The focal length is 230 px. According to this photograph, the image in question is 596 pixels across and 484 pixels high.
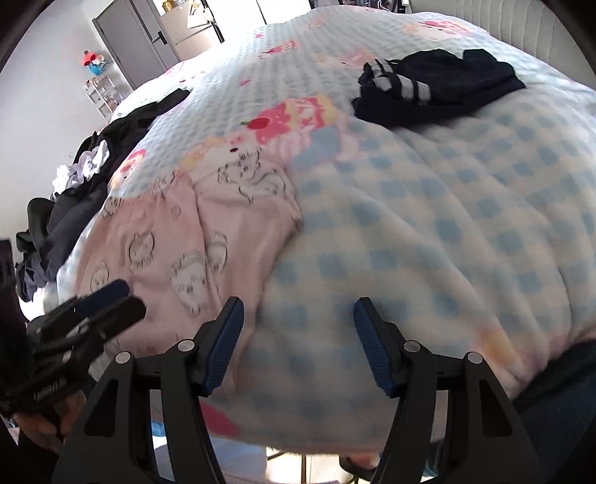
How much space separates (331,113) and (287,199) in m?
0.14

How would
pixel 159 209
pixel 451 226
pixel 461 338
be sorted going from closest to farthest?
pixel 461 338, pixel 451 226, pixel 159 209

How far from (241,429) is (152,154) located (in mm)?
430

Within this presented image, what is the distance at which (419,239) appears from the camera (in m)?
0.11

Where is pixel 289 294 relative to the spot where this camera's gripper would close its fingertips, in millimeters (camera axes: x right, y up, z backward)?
(-6, 7, -1)

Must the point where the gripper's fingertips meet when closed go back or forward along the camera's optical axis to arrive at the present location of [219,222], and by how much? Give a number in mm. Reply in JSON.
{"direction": "forward", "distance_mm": 25}

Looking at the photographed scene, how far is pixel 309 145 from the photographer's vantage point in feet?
0.65

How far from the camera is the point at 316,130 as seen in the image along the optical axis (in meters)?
0.21

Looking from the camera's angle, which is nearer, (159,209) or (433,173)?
(433,173)

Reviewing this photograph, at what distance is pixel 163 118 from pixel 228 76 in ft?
0.71

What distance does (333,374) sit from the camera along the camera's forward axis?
105 millimetres

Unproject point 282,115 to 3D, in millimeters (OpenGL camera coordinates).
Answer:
(-20, 165, -264)

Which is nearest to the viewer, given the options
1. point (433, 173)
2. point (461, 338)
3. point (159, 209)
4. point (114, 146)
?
point (461, 338)

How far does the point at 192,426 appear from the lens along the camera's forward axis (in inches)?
1.59

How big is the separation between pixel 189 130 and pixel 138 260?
282mm

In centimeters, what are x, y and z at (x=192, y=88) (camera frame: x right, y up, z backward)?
(-33.8, 49.6, -55.6)

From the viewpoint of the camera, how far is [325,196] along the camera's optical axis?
5.80 inches

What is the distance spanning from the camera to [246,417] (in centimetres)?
11.1

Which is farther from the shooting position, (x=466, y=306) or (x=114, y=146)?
(x=114, y=146)

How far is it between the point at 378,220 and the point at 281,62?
1.804ft

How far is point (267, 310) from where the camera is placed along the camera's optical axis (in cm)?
13.1

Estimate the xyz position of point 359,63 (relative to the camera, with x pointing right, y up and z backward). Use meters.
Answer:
(0.119, 0.345, -0.328)

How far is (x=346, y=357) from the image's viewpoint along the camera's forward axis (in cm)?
10.7

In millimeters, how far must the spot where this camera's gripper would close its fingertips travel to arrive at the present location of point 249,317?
31

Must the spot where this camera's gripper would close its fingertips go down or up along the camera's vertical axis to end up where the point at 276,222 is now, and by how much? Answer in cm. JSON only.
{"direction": "up", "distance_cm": 5.0}

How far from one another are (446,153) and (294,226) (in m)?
0.14

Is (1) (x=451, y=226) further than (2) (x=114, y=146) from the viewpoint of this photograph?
No
